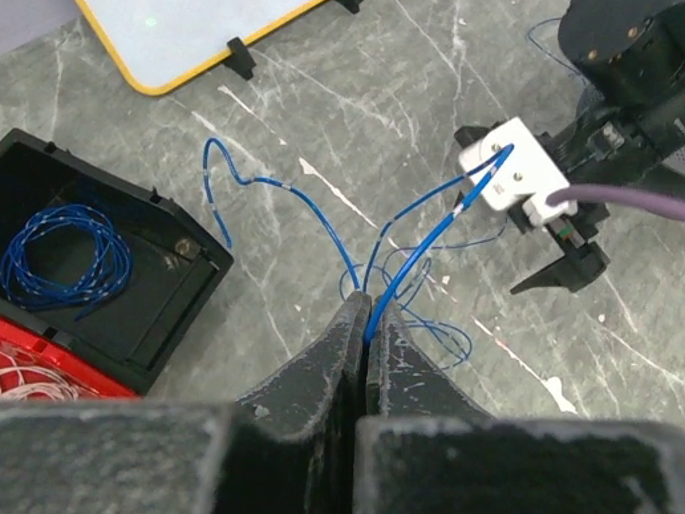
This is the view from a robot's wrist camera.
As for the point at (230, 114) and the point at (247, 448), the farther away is the point at (230, 114).
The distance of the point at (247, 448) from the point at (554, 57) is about 0.67 meters.
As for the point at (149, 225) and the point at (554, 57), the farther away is the point at (554, 57).
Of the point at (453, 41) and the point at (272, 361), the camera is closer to the point at (272, 361).
